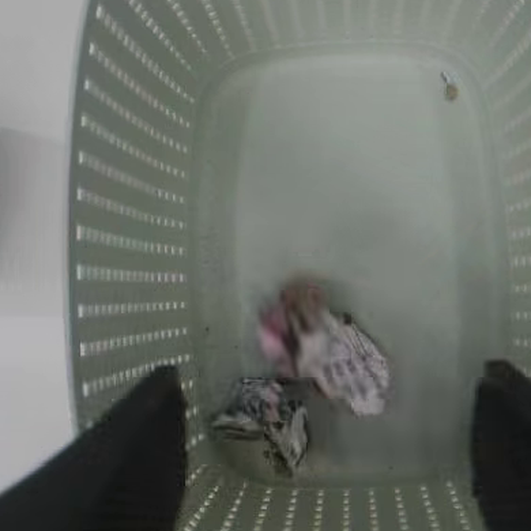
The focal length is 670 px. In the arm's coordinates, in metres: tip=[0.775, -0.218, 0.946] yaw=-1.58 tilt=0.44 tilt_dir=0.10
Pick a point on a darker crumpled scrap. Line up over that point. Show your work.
Darker crumpled scrap: pixel (263, 418)
Where the gripper would land: (338, 307)
Offset right in the image ≈ -0.029 m
Offset up in the image ≈ -0.040 m
Image right, in the arm's axes = (cos(yaw), sin(yaw)) = (cos(-1.58), sin(-1.58)) = (-0.009, -1.000)
Image up, in the arm's axes = (-sin(yaw), cos(yaw)) = (1.000, -0.009)
Move = offset right × image right + offset up × image up = -0.029 × (-0.009, -1.000) + (-0.040) × (1.000, -0.009) = (-0.040, 0.029) m
New position = tip + move = (0.775, -0.218) + (-0.040, 0.029) = (0.735, -0.189) m
Distance to move = √((-0.040)² + 0.029²) = 0.049 m
Already lined up (within 0.02 m)? 0.049 ≥ 0.02, so no
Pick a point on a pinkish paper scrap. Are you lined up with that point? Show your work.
Pinkish paper scrap: pixel (323, 350)
Where the gripper would land: (338, 307)
Offset right in the image ≈ -0.006 m
Offset up in the image ≈ -0.016 m
Image right, in the arm's axes = (cos(yaw), sin(yaw)) = (cos(-1.58), sin(-1.58)) = (-0.009, -1.000)
Image up, in the arm's axes = (-sin(yaw), cos(yaw)) = (1.000, -0.009)
Move = offset right × image right + offset up × image up = -0.006 × (-0.009, -1.000) + (-0.016) × (1.000, -0.009) = (-0.016, 0.006) m
New position = tip + move = (0.775, -0.218) + (-0.016, 0.006) = (0.759, -0.212) m
Distance to move = √((-0.016)² + 0.006²) = 0.017 m
Lined up (within 0.02 m)? 0.017 < 0.02, so yes
